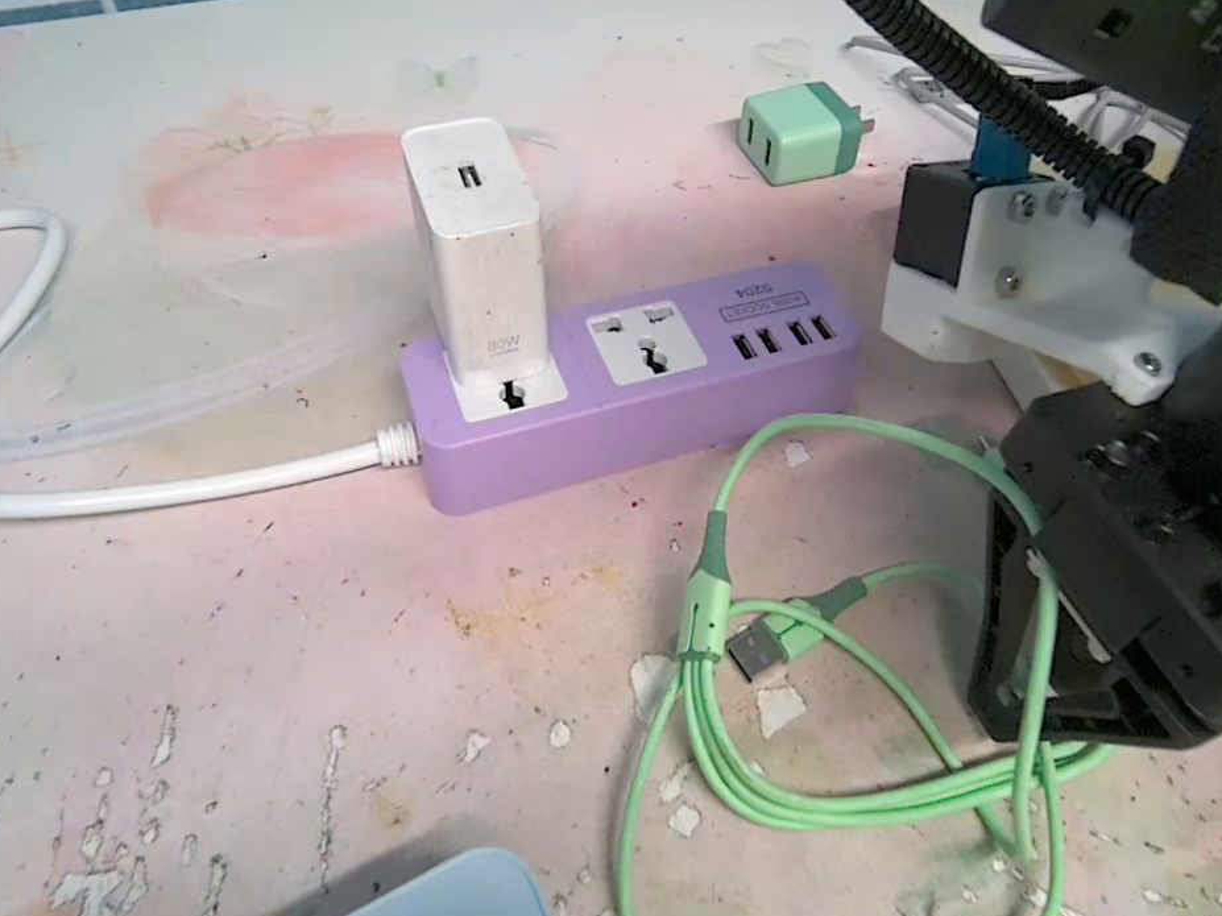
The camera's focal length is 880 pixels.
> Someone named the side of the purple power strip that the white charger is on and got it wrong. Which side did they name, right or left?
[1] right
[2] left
[1]
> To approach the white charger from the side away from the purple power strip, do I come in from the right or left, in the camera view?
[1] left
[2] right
[1]
